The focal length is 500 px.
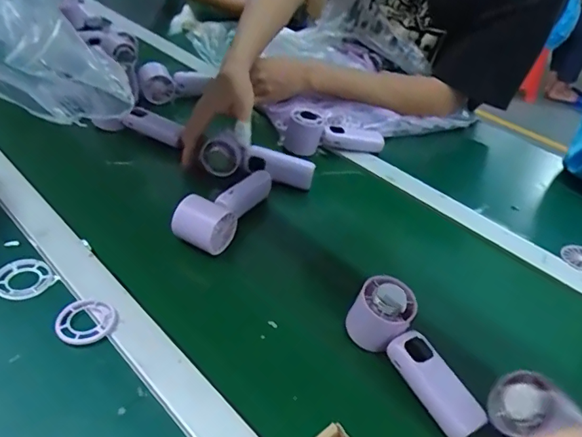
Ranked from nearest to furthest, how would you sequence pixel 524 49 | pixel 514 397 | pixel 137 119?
pixel 514 397 < pixel 137 119 < pixel 524 49

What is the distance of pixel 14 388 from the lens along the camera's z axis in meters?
0.429

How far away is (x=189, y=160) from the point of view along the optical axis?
0.720 m

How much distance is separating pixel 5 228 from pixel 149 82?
1.361 feet

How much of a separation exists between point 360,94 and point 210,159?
0.335m

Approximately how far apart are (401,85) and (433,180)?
0.184 meters

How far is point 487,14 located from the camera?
838mm

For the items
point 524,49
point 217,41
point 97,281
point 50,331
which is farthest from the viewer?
point 217,41

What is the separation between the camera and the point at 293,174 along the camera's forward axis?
0.693 m

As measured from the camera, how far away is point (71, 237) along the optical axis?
1.789 ft

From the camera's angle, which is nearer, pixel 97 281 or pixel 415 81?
pixel 97 281

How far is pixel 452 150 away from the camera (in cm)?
94.3

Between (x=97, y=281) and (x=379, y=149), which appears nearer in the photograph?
(x=97, y=281)

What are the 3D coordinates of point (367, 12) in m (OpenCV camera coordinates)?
(0.157, -0.423, 1.028)

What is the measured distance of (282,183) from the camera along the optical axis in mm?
690

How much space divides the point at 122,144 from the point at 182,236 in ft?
1.033

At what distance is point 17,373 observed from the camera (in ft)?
1.419

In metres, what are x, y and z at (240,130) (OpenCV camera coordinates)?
(-0.070, -0.123, 0.695)

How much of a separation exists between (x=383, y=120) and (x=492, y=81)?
0.209 metres

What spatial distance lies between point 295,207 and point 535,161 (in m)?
0.778

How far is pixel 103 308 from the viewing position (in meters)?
0.480

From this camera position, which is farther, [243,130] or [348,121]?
[348,121]

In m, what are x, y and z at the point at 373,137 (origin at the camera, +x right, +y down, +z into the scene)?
(0.133, -0.130, 0.803)
